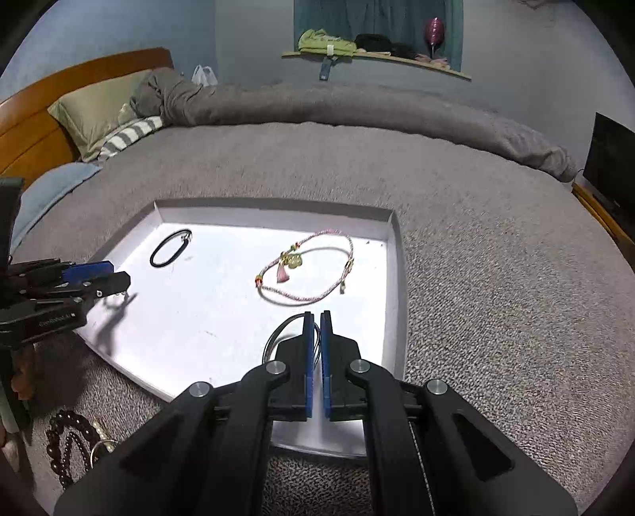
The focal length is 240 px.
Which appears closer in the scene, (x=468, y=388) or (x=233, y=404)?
(x=233, y=404)

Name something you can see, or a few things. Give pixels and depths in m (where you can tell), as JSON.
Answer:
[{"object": "thin silver bangle", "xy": [278, 337]}, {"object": "grey bed cover", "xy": [496, 278], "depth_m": 0.189}]

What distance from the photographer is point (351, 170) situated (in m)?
0.363

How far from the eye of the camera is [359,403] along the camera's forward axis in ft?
0.217

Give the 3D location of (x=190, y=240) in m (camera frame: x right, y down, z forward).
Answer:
(-0.134, -0.021, 0.240)

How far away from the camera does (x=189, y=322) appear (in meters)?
0.167

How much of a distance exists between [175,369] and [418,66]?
2.248 m

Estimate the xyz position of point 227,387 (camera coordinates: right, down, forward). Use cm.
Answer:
(-3.0, 4.3, 7.2)

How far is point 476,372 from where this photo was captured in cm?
12.5

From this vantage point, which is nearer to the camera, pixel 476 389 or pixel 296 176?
pixel 476 389

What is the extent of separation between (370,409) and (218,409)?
4.7cm

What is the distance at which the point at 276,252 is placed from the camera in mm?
221

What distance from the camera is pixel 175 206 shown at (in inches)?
10.03

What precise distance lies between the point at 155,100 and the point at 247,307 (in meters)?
1.101

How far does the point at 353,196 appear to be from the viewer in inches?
11.88

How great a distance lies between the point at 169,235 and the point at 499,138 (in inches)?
31.88

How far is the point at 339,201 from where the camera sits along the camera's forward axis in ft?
0.961

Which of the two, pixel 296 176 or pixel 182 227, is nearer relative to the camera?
pixel 182 227
